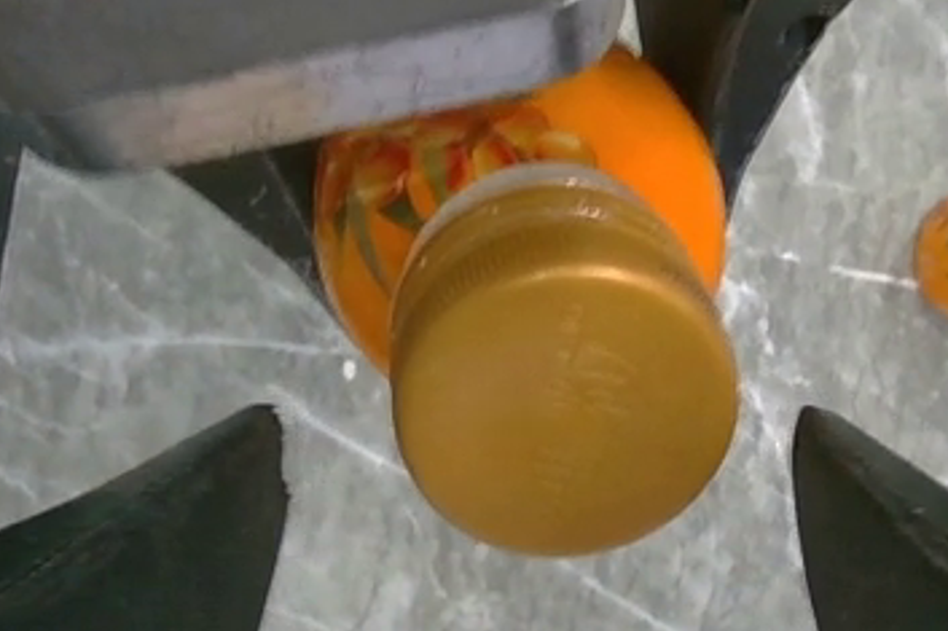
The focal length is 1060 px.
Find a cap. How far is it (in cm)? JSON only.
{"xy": [562, 350], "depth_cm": 11.4}
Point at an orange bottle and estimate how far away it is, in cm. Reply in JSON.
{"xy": [519, 253], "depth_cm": 11.3}
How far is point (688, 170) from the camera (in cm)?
15.4
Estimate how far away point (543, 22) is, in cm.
6.5
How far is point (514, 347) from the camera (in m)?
0.11
